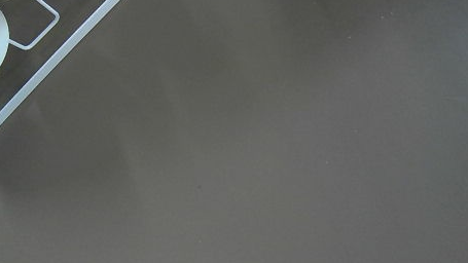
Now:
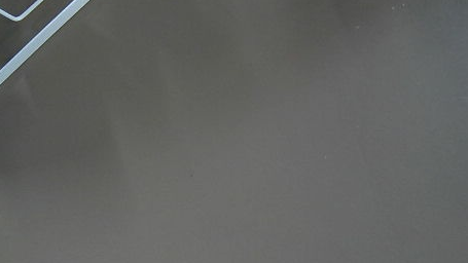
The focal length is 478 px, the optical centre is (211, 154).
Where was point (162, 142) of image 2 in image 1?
[169, 156]
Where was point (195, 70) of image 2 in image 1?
[198, 86]
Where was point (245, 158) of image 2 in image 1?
[249, 168]
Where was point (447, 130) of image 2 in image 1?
[441, 131]
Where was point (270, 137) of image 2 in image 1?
[272, 146]
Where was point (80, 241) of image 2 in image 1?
[97, 256]
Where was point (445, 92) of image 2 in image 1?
[437, 95]
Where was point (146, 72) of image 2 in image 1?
[151, 91]
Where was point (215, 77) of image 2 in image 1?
[217, 92]
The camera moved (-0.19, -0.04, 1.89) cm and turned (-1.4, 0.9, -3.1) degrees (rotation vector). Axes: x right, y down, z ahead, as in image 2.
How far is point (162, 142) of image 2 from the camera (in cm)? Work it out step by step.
In image 1: (169, 156)
Lens distortion: small
Without the rotation = (169, 156) rotated by (1.4, -0.9, 3.1) degrees = (162, 142)
Disparity in x = 162 − 162 = 0 px, too small to triangulate
Estimated depth ≈ 39.5 cm
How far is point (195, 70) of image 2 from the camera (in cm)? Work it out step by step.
In image 1: (198, 86)
Lens distortion: small
Without the rotation = (198, 86) rotated by (1.4, -0.9, 3.1) degrees = (194, 73)
Disparity in y = 73 − 70 = 3 px, too small to triangulate
Estimated depth ≈ 39.7 cm
